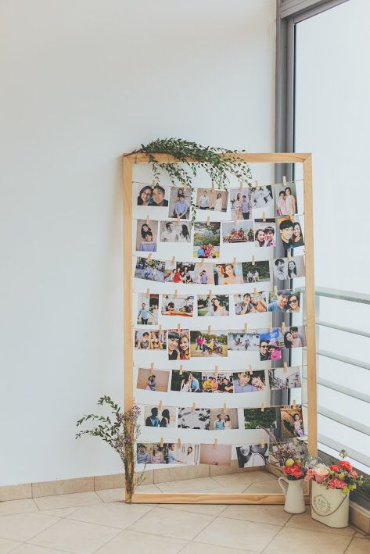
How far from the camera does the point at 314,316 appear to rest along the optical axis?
3086 mm

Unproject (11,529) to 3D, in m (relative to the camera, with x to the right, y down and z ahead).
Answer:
(-0.74, 1.08, 2.80)

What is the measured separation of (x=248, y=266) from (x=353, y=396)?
0.78 meters

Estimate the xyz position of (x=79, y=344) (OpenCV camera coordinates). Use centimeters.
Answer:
(-52, 33, 319)

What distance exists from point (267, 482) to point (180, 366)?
80cm

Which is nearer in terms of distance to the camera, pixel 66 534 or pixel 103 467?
pixel 66 534

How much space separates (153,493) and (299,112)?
80.5 inches

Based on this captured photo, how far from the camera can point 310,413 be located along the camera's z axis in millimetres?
3082

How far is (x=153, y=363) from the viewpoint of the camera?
322cm

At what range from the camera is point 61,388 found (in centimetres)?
317

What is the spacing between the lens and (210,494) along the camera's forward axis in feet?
10.3

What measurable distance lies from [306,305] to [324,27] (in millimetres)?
1343

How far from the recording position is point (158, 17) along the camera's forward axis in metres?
3.19

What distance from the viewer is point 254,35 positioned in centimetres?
337

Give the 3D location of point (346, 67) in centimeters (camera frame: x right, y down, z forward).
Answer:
(74, -96, 298)

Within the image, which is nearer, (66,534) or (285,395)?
(66,534)

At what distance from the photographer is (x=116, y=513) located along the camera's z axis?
9.79 feet

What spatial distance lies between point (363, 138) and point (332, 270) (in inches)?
24.9

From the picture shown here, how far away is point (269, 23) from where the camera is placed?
339cm

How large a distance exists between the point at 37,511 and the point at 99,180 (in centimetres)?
158
